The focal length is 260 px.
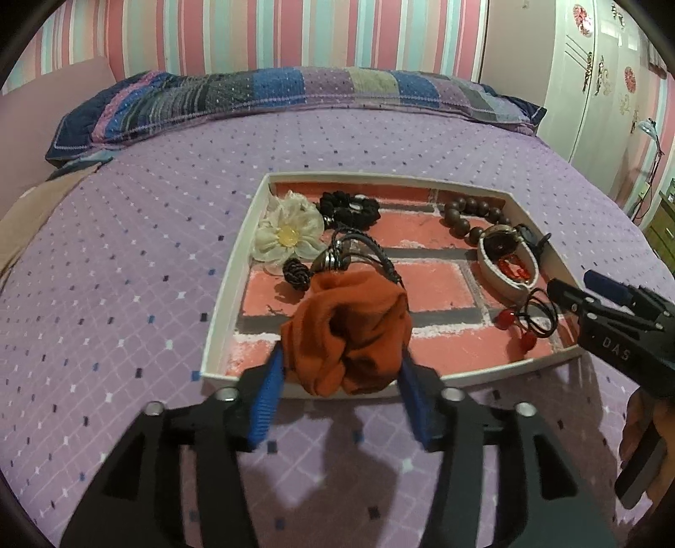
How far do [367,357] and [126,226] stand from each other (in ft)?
1.195

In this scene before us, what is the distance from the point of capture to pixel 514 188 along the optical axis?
1.263 ft

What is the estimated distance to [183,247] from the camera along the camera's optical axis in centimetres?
24.4

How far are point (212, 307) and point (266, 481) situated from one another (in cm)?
13.9

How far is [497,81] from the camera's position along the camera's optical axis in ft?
3.235

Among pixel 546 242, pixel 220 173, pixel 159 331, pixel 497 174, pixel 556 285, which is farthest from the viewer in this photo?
pixel 497 174

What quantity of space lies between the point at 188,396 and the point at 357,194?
27.0 centimetres

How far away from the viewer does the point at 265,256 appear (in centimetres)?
21.6

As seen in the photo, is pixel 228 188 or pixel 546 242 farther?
pixel 228 188

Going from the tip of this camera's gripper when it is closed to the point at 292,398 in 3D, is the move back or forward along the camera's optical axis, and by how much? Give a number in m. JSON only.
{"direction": "forward", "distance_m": 0.019}

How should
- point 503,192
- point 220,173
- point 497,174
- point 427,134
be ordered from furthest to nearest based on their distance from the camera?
point 427,134
point 497,174
point 220,173
point 503,192

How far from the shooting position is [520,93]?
0.853 meters

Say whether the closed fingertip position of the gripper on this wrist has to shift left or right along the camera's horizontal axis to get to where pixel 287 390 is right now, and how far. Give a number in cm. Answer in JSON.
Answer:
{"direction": "left", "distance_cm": 2.8}

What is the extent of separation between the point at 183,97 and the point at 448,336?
99.0 centimetres

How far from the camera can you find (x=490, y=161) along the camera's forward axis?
46.8 centimetres

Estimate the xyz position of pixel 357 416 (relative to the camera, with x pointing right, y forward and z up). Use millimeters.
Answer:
(12, 144, -86)

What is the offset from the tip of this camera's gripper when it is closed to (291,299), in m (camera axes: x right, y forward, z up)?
(-0.036, 0.072, 0.017)

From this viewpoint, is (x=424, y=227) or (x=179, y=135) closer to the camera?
(x=424, y=227)

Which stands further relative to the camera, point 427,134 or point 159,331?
point 427,134

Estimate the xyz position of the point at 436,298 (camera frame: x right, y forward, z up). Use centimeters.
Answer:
(8.3, 20.8, -1.8)

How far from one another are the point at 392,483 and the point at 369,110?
0.877 metres

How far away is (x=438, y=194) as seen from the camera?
30.5 centimetres

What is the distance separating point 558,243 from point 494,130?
751 millimetres

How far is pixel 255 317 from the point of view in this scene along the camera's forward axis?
0.619 feet

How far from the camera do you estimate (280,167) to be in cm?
36.6

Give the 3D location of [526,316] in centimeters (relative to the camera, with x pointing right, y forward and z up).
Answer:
(16.8, 18.5, -3.5)

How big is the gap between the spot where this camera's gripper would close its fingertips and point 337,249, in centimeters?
9.3
